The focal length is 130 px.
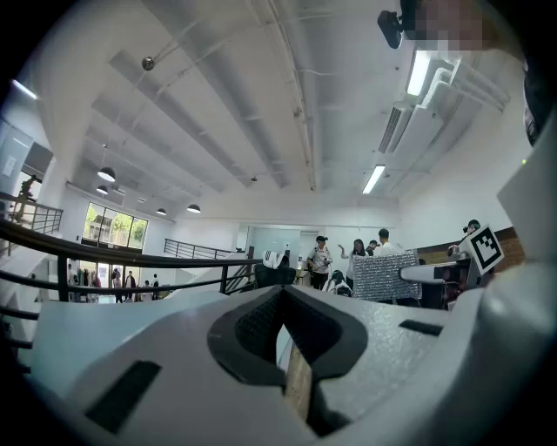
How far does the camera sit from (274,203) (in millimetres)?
4743

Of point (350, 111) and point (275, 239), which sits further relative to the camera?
point (275, 239)

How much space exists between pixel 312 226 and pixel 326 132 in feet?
9.333

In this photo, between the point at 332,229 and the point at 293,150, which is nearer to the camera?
the point at 293,150

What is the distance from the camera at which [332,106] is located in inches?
69.26

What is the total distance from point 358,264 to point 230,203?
17.862ft

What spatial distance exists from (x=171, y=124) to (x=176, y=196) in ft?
13.406

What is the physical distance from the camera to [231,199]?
517.1cm

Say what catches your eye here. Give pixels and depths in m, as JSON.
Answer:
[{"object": "scrubber", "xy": [385, 276], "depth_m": 0.192}]

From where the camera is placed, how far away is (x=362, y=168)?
3.182 m

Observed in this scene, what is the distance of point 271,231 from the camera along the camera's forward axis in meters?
5.852

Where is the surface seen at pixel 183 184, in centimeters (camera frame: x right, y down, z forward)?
(-393.7, -151.8, 457.3)

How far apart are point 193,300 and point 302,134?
3.010 m

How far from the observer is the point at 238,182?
485.5 cm

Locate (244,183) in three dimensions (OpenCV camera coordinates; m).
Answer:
(-1.337, -1.430, 4.750)

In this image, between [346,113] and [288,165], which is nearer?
[346,113]

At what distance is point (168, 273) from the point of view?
4980 millimetres

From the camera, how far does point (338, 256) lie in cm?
395.3
